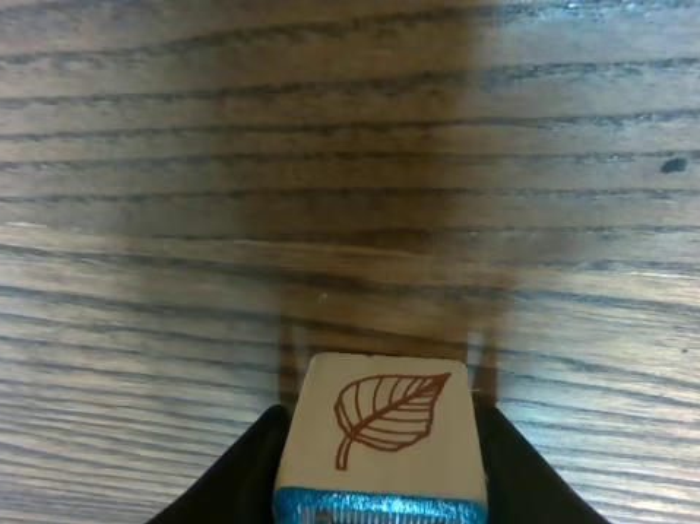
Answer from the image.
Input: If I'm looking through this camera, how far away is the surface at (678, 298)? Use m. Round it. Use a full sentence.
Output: Seen from the camera, the surface at (678, 298) lies at a depth of 0.08 m.
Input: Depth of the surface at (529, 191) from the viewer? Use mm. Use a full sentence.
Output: The depth of the surface at (529, 191) is 74 mm.
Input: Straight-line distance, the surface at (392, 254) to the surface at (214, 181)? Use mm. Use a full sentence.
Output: A straight line from the surface at (392, 254) to the surface at (214, 181) would be 32 mm long.
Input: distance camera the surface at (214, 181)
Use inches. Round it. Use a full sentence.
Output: In camera coordinates, the surface at (214, 181) has a depth of 3 in.
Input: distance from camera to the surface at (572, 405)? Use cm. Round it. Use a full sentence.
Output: The surface at (572, 405) has a depth from the camera of 9 cm.
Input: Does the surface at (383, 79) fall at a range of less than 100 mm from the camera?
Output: yes
